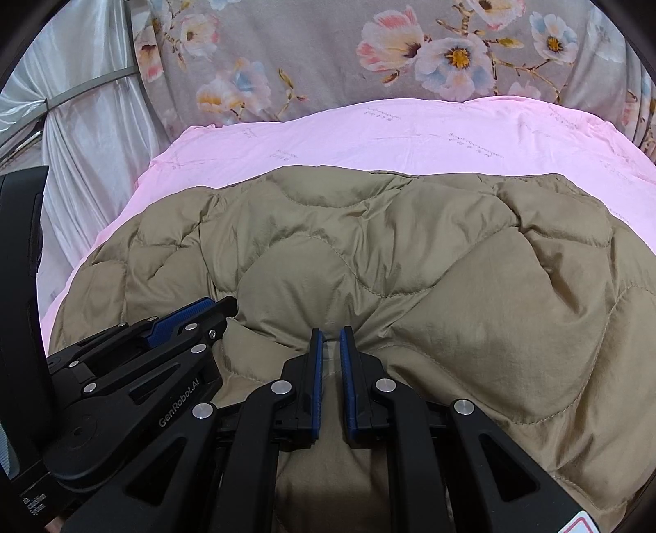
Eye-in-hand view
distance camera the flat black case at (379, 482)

no flat black case in view

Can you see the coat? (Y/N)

Y

